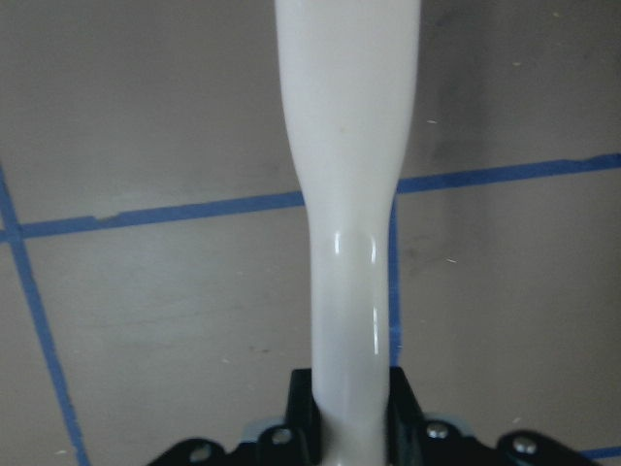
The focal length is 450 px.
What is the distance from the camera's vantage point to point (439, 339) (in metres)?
0.32

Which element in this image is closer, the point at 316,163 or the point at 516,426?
the point at 316,163

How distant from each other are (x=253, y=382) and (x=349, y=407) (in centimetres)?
22.1

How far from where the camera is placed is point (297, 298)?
31.1cm

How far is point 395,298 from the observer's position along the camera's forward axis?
0.31 metres

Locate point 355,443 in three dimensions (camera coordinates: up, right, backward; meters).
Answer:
(-0.058, 0.012, -0.125)

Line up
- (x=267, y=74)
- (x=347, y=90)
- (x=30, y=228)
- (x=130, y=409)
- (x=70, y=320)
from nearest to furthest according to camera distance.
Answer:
(x=347, y=90), (x=267, y=74), (x=30, y=228), (x=70, y=320), (x=130, y=409)

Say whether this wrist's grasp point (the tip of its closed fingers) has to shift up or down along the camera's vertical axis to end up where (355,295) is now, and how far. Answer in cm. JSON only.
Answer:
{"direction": "up", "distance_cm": 4.1}

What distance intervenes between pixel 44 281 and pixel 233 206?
0.457ft

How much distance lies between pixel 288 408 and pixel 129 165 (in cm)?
20.7

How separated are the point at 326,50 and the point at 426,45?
175mm

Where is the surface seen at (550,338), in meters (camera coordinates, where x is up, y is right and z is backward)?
(-0.075, 0.173, -0.326)

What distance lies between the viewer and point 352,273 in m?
0.12

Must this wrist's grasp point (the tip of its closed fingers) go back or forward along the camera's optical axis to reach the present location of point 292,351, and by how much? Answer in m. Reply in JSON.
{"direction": "forward", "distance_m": 0.163}

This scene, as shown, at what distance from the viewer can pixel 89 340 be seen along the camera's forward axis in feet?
1.04

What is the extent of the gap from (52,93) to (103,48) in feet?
0.14

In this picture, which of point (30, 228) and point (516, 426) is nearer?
point (30, 228)

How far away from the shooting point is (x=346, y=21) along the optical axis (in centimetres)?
11.2

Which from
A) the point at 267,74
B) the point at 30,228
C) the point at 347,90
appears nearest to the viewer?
the point at 347,90

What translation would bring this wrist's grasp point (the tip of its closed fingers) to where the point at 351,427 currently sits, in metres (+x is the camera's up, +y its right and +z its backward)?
(0.004, -0.001, 0.035)

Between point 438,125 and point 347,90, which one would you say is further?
point 438,125

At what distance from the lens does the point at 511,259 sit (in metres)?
0.31

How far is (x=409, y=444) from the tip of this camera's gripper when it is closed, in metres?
0.04

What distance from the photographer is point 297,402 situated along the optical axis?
0.13 metres

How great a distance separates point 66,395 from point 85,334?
0.06 m

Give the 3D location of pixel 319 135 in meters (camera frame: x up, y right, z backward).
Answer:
(0.026, 0.002, -0.119)

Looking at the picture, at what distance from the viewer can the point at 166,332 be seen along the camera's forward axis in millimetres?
316
